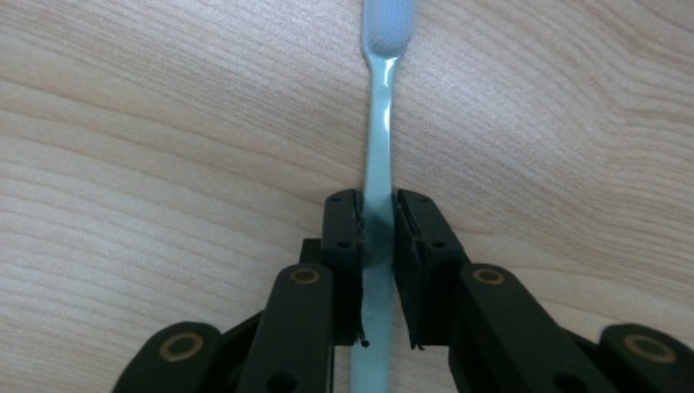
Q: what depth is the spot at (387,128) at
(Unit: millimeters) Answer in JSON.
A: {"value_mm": 102}
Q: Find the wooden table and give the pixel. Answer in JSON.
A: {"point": [164, 123]}
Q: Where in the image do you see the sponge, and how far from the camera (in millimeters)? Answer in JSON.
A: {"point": null, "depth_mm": null}
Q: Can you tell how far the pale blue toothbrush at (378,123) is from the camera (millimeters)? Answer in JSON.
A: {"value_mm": 101}
